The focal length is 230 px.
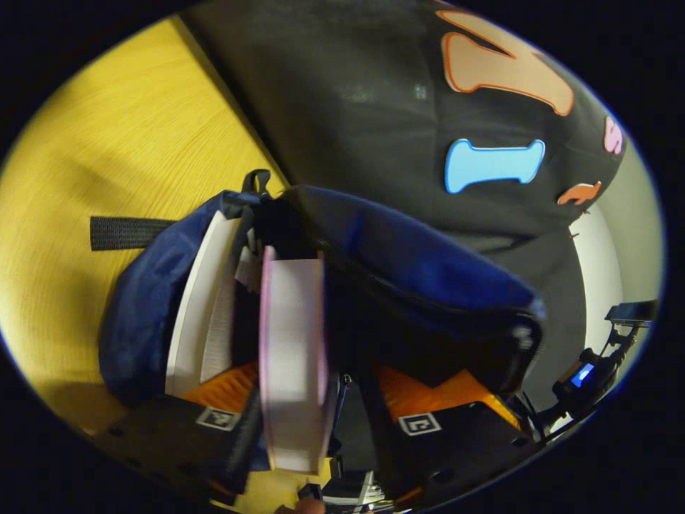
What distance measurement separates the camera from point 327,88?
182 mm

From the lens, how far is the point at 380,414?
2.78 inches

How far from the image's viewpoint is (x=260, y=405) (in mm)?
70

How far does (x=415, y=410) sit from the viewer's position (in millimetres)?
68

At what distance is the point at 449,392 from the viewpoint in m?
0.07

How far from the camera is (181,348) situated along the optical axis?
79 mm

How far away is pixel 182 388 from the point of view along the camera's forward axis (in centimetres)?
6.9

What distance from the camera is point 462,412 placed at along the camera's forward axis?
0.06 metres

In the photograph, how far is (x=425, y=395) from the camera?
0.08m
